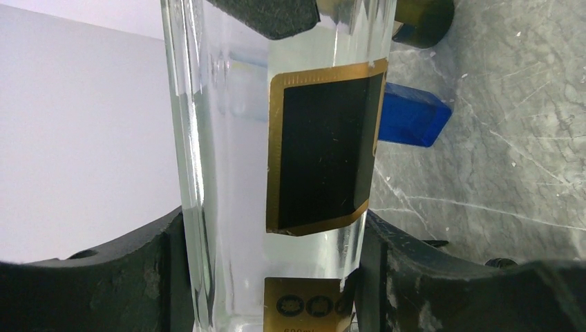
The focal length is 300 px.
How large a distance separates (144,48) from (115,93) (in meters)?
0.140

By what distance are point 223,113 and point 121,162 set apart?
63.4cm

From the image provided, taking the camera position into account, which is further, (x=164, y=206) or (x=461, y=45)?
(x=164, y=206)

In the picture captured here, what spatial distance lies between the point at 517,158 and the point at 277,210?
0.303 metres

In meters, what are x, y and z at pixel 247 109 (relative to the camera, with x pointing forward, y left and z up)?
(0.081, 0.012, 0.016)

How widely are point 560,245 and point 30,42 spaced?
947 mm

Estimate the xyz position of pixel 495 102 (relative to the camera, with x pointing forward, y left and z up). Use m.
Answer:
(0.320, -0.220, 0.071)

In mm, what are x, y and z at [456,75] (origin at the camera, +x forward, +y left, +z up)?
(374, -208, 117)

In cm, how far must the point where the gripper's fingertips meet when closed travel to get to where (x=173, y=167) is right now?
55.7

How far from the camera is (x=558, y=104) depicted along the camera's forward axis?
0.263 m

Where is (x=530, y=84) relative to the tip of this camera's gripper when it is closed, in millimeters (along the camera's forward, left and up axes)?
(138, -238, 98)

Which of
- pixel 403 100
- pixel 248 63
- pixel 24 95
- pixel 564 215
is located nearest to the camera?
pixel 248 63

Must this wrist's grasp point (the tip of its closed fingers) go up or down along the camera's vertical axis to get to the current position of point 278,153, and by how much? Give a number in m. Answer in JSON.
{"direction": "up", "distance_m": 0.021}

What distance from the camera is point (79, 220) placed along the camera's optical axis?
566 millimetres

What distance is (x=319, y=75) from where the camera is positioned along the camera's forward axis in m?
0.079

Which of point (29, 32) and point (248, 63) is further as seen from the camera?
point (29, 32)

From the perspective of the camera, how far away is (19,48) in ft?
2.057

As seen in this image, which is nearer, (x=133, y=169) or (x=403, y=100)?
(x=403, y=100)

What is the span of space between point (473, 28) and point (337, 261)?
386mm

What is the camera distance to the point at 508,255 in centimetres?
29.0

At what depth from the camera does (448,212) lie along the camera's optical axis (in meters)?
0.365

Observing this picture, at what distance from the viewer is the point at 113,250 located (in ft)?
0.266

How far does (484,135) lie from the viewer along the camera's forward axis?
0.329 m

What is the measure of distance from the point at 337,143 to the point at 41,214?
0.678 m

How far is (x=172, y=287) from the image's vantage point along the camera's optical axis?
10.1 centimetres

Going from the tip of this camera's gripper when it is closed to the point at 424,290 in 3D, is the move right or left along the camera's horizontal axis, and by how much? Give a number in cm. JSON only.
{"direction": "right", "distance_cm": 3.8}

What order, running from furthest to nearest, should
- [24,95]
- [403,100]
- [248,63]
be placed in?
1. [24,95]
2. [403,100]
3. [248,63]
